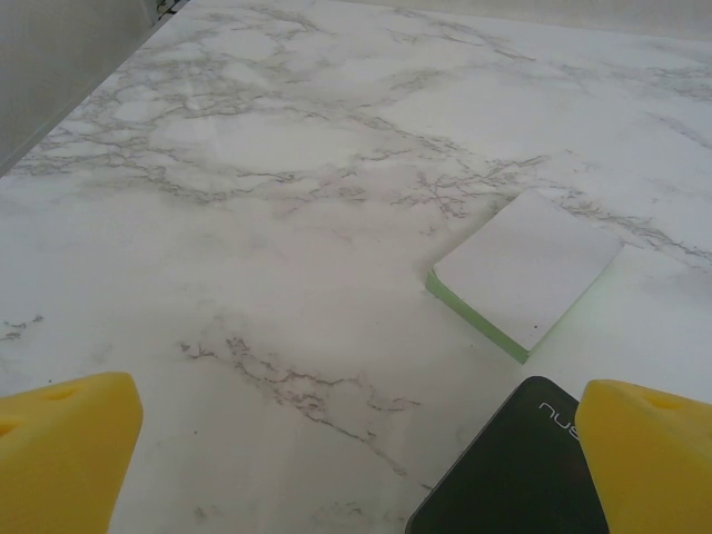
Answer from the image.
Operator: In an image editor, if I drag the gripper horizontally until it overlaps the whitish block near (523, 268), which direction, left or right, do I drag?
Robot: right
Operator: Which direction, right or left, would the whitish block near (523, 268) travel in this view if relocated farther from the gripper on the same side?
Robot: right
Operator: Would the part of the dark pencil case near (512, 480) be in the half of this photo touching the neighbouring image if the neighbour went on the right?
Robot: yes
